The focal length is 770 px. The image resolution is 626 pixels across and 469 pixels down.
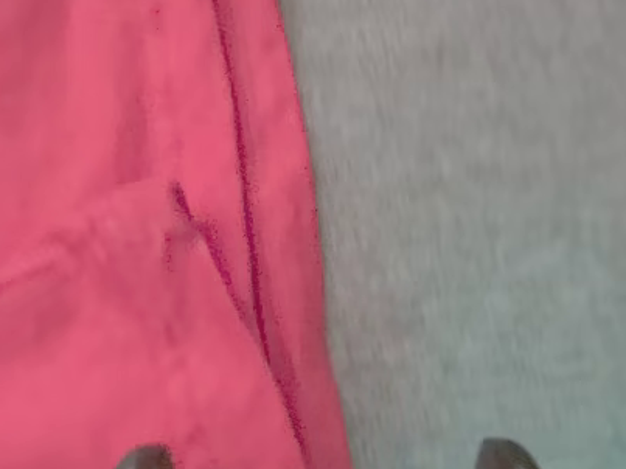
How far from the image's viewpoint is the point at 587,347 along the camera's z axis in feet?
0.401

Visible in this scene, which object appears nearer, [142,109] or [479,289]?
[479,289]

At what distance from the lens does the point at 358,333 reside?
128 millimetres

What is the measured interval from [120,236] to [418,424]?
0.059 metres

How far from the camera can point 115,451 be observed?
4.57 inches

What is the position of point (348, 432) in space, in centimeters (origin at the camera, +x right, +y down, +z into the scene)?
(0.6, 3.1, 11.9)

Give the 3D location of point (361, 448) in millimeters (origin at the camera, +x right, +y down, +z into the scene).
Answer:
(8, 34, 118)

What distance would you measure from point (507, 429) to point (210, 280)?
54 millimetres

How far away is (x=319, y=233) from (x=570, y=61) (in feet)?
0.193

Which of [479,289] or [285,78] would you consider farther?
[285,78]

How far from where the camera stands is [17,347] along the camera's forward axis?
0.130 metres

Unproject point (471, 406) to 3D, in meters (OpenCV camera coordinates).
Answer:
(0.025, 0.027, 0.119)

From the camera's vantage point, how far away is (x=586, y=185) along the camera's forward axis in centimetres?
13.8

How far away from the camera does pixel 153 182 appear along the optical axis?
5.56 inches

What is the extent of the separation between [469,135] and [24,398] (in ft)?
0.300

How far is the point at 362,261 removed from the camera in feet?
0.444

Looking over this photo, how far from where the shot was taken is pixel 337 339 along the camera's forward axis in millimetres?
128

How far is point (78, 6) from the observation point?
6.98 inches

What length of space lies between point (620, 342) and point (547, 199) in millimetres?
29

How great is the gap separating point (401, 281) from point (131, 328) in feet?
0.152
